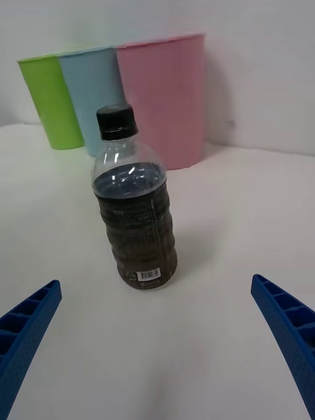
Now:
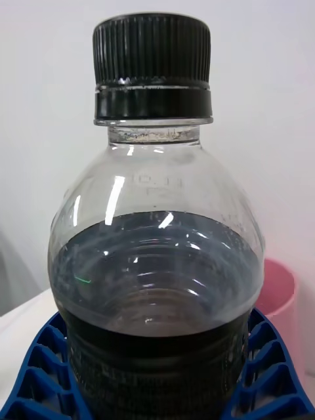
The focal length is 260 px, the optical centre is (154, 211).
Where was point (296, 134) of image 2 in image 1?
out of view
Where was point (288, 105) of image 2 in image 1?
out of view
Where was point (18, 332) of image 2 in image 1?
out of view
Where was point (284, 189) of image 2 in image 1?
out of view
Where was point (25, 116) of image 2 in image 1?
out of view
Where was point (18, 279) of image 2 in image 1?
out of view
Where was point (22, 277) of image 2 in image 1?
out of view
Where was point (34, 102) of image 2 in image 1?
out of view
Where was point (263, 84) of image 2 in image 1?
out of view
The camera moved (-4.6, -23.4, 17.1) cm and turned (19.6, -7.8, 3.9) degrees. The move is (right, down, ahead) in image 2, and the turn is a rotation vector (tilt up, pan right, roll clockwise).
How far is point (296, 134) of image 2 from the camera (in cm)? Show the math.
Match in image 1: out of view, so can't triangulate
Depth by eye ≈ 33.2 cm
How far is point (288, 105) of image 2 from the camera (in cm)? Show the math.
Match in image 1: out of view, so can't triangulate
Depth by eye ≈ 32.6 cm
